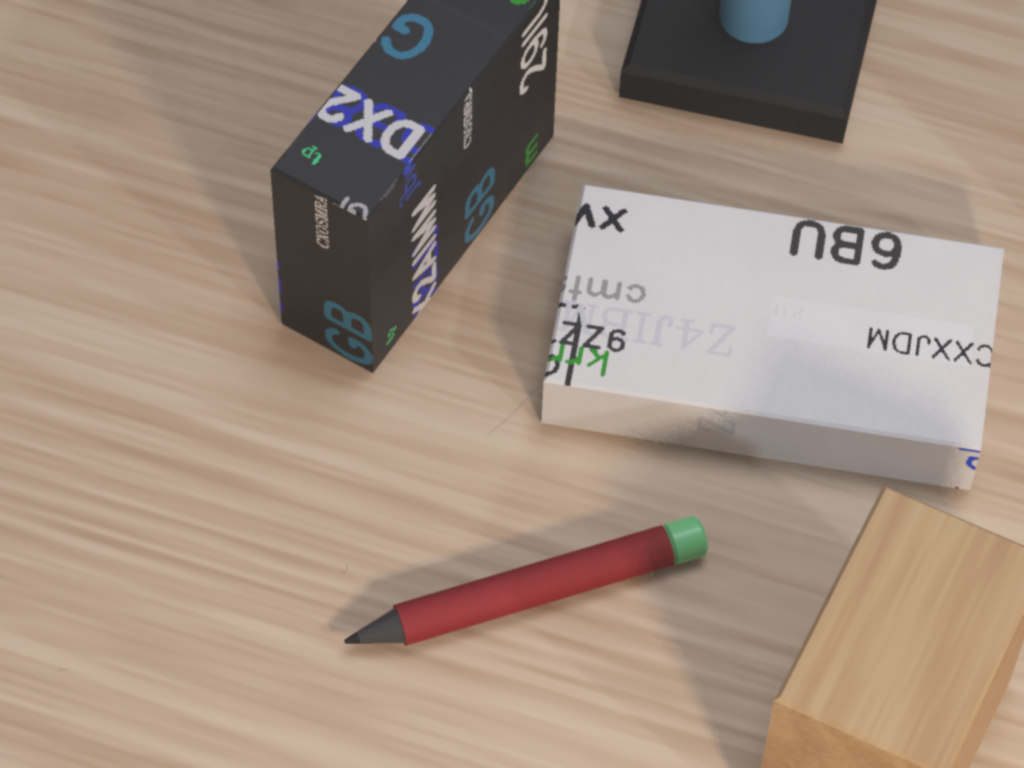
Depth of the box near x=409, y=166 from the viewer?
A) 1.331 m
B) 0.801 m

B

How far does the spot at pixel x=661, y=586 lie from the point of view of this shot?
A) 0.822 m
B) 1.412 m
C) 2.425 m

A

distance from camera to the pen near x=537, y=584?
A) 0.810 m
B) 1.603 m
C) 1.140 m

A

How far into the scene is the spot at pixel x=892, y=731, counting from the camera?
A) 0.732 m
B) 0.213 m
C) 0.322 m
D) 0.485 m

A

